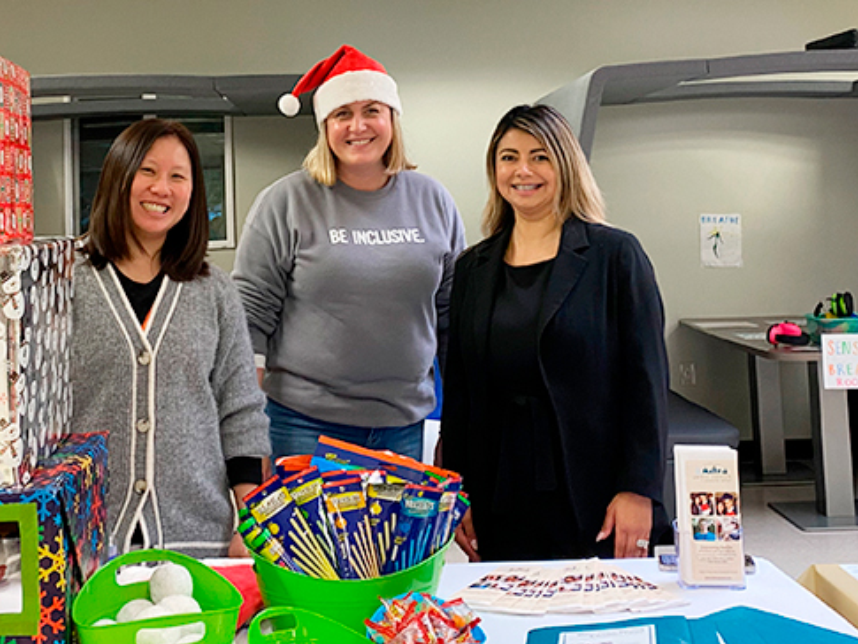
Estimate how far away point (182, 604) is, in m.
1.125
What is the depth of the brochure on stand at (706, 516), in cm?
139.6
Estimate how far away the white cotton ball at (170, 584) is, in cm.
119.1
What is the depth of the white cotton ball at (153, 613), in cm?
109.7
